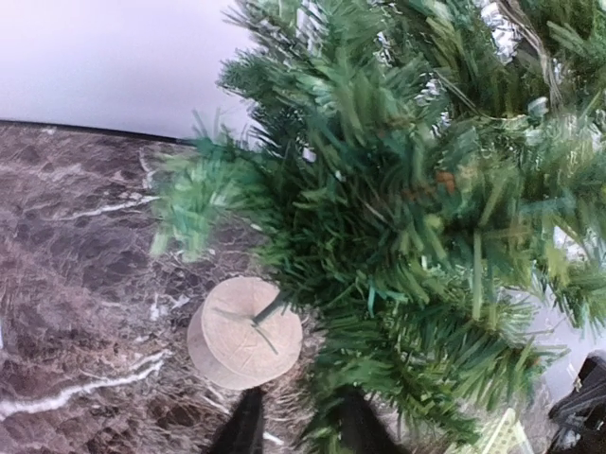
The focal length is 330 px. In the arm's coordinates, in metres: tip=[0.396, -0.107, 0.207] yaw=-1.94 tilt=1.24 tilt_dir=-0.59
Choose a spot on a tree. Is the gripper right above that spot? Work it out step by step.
Tree: pixel (409, 231)
Where the gripper would land: (175, 437)
Gap right in the image: about 0.004 m
Gap up in the image: about 0.034 m
Image right, in the arm's axes = (cos(yaw), sin(yaw)) = (cos(-1.94), sin(-1.94)) = (-0.361, -0.933)
Image up, in the arm's axes = (-sin(yaw), cos(yaw)) = (0.933, -0.361)
Move = gap right * image right + gap up * image up = 0.004 * (-0.361, -0.933) + 0.034 * (0.933, -0.361) = (0.030, -0.016) m
New position = tip + move = (0.396, -0.107) + (0.030, -0.016) = (0.426, -0.123) m
Length of the move = sqrt(0.030^2 + (-0.016)^2) = 0.034 m
Lined up (within 0.02 m)? 0.034 >= 0.02, so no
